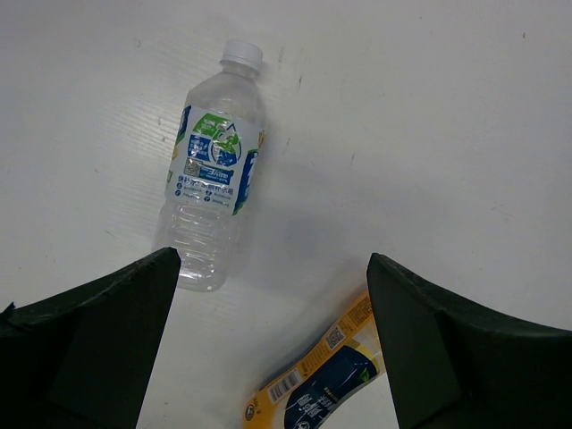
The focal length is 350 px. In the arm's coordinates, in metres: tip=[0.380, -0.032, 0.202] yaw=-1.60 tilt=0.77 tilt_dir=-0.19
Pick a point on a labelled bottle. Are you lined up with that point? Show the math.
Labelled bottle: at (219, 140)
Going straight down, the gripper lands at: (249, 210)
Offset right in the picture ≈ -0.025 m
Offset up in the picture ≈ 0.058 m
Picture right, in the arm's axes = (cos(yaw), sin(yaw)) = (cos(-1.60), sin(-1.60)) = (-0.029, -1.000)
Picture up, in the arm's axes = (-sin(yaw), cos(yaw)) = (1.000, -0.029)
Move = offset right * picture right + offset up * picture up = -0.025 * (-0.029, -1.000) + 0.058 * (1.000, -0.029) = (0.059, 0.023) m
Goal = tip + move = (0.380, -0.032) + (0.059, 0.023) = (0.439, -0.009) m
Distance to move = sqrt(0.059^2 + 0.023^2) = 0.063 m
Lined up (within 0.02 m)? 0.063 >= 0.02, so no
